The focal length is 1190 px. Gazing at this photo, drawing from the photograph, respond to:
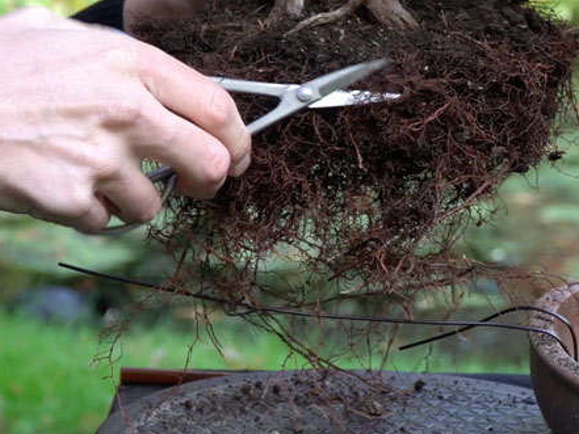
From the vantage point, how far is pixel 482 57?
1.37 meters

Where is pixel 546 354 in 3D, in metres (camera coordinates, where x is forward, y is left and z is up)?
(1.36, -0.30, -0.16)

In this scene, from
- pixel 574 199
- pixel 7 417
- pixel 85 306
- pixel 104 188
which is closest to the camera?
pixel 104 188

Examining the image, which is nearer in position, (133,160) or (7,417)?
(133,160)

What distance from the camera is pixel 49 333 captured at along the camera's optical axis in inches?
160

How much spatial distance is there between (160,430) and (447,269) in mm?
454

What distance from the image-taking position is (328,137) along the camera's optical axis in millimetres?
1363

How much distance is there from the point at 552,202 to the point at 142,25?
4589mm

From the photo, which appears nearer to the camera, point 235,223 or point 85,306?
point 235,223

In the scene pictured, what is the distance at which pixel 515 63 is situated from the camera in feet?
4.49

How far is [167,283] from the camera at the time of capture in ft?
4.79

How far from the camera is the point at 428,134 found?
4.43 feet

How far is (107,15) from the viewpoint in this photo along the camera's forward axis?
1.92 meters

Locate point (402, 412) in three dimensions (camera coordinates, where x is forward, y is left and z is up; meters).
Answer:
(1.67, -0.16, -0.27)

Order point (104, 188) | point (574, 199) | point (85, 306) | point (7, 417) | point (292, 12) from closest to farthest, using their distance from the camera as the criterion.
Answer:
point (104, 188), point (292, 12), point (7, 417), point (85, 306), point (574, 199)

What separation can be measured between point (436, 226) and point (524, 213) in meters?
4.48

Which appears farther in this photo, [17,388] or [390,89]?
[17,388]

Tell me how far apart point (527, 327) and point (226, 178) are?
40 centimetres

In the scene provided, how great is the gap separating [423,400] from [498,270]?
1.14 feet

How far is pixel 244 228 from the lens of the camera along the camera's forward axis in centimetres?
143

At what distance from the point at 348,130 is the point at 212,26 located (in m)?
0.26

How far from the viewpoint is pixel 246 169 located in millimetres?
1362

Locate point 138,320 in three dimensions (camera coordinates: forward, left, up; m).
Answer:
(4.45, 0.55, -0.38)
